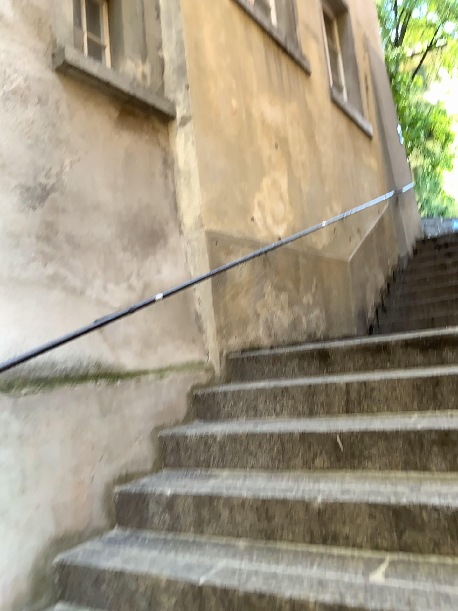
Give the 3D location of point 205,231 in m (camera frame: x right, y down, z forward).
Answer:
(-0.15, -0.43, 3.02)

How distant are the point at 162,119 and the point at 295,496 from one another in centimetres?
238

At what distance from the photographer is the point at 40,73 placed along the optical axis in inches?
95.7

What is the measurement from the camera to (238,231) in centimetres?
331

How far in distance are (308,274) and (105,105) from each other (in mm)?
1994

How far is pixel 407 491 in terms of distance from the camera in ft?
5.26

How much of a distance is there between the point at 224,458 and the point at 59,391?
0.74m

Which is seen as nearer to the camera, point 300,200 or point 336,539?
point 336,539

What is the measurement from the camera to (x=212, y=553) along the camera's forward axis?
5.59 feet

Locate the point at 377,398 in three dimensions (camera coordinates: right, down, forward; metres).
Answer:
(0.63, 0.41, 2.18)

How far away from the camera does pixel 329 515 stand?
1.62 meters

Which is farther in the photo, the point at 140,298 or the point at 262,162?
the point at 262,162

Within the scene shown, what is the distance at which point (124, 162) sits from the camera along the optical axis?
280 centimetres

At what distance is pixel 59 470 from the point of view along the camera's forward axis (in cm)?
194

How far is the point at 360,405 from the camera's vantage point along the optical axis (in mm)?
2205

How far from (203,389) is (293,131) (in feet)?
8.80

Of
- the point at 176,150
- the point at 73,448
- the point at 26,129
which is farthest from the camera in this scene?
the point at 176,150

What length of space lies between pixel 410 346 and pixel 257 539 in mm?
1276

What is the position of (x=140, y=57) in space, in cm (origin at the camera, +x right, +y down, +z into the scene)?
(-55, -152, 313)

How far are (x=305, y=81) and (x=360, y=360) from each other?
334cm

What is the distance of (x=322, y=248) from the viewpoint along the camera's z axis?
172 inches

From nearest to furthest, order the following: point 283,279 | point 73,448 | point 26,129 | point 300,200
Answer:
point 73,448
point 26,129
point 283,279
point 300,200

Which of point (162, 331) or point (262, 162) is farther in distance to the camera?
point (262, 162)
